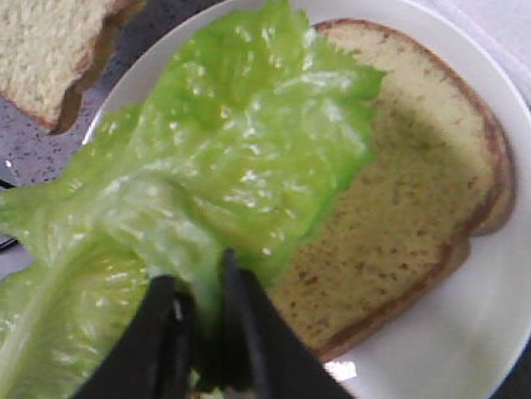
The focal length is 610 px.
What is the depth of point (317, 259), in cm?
21.1
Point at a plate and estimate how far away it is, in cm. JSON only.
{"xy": [429, 368], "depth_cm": 20.3}
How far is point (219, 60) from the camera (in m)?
0.139
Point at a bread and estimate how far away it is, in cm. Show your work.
Location: (435, 189)
Edge pixels: (375, 331), (427, 49)
Apparent size = sqrt((427 - 375)^2 + (331 - 49)^2) = 287 px
Real size ≈ 10.0 cm
Depth = focal length * real size / apparent size = 610 * 10.0 / 287 = 21.3 cm
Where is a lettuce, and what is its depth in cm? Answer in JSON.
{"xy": [238, 154], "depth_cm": 13.1}
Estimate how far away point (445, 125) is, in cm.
20.9
